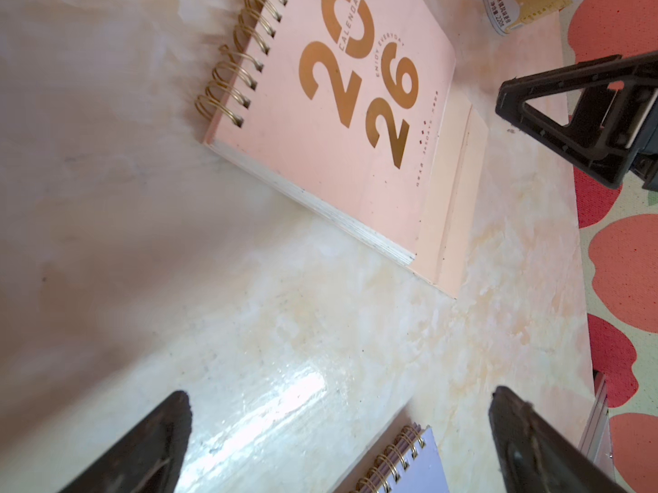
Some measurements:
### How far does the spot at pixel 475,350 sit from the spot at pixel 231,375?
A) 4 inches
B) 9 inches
B

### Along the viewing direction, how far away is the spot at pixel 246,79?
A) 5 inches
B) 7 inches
A

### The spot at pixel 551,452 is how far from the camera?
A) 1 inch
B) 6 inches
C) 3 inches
C

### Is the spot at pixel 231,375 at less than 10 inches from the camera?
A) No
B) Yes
B

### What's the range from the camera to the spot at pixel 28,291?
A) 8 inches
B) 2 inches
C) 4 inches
C

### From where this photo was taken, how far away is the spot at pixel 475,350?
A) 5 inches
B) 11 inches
B

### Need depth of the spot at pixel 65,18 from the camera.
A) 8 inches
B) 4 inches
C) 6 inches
B

